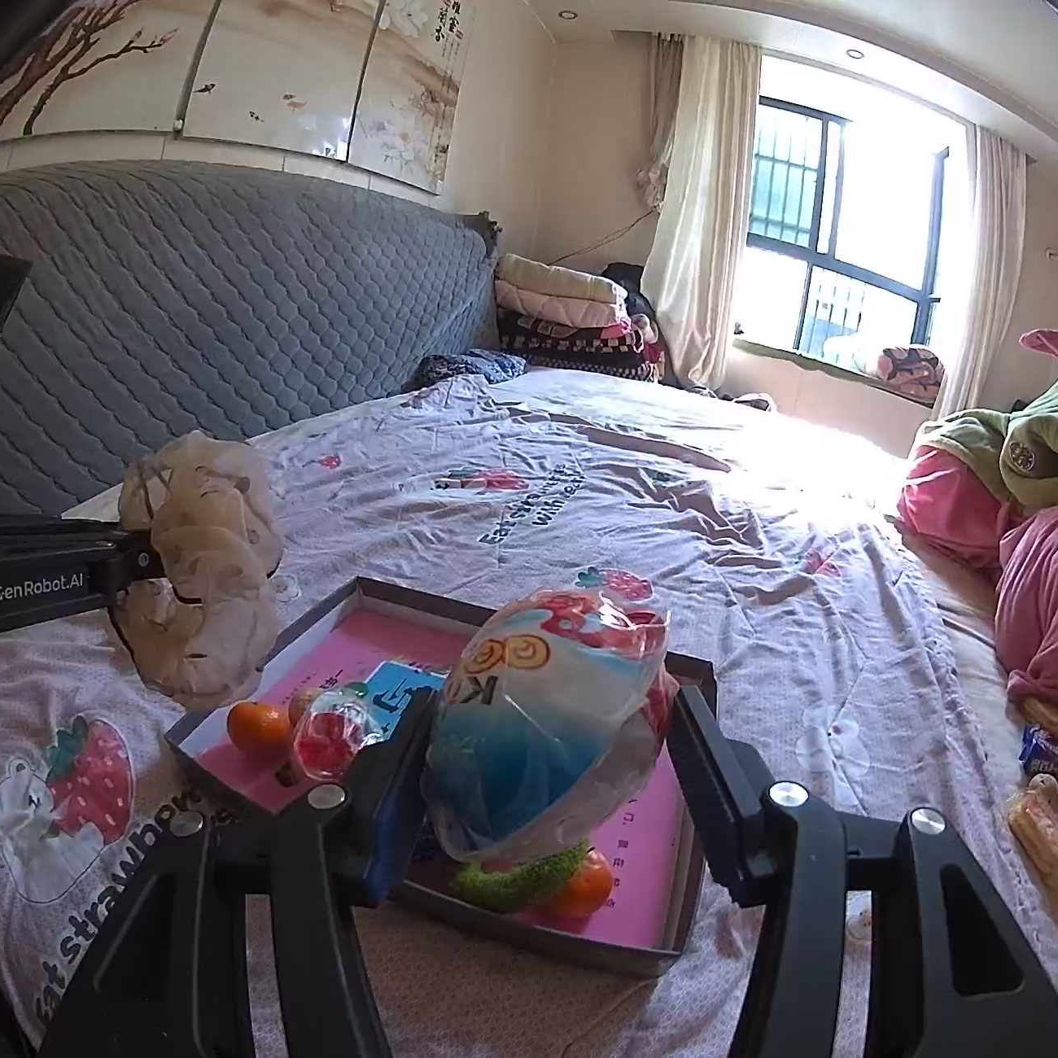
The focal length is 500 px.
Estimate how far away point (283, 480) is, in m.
0.611
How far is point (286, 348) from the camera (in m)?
0.852
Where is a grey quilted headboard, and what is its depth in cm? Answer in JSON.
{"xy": [198, 310], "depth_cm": 62.2}
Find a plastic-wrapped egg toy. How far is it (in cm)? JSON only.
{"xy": [557, 684], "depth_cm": 9.2}
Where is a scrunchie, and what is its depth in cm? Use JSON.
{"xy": [198, 570], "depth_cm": 13.8}
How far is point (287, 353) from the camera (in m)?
0.861
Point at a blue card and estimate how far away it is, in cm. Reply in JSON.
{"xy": [394, 692], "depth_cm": 33.3}
